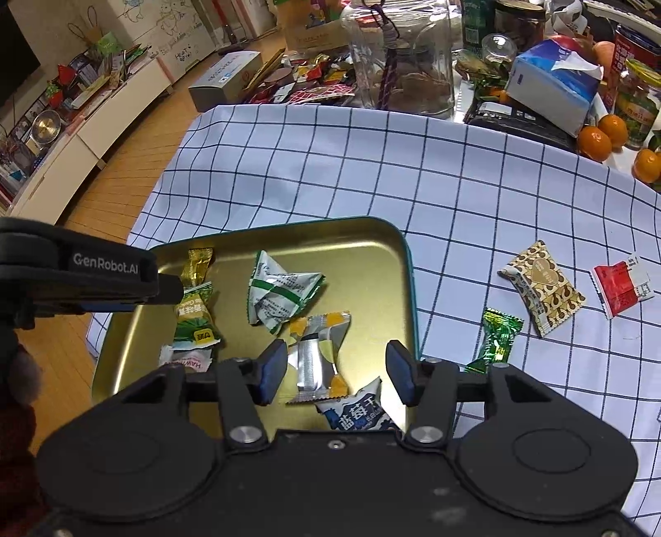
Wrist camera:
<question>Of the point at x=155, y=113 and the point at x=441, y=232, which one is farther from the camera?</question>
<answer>the point at x=155, y=113</answer>
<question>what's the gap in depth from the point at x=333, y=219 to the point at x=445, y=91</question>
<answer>5.9 cm</answer>
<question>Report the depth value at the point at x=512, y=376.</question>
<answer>7.6 cm</answer>
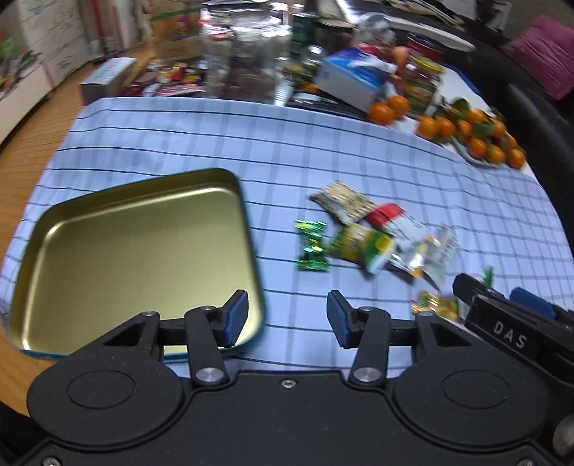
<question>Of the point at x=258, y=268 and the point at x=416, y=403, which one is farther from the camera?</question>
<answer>the point at x=258, y=268</answer>
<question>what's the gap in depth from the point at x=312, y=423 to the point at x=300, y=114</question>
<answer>31.4 cm</answer>
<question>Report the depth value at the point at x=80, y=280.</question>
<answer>24.1 cm</answer>
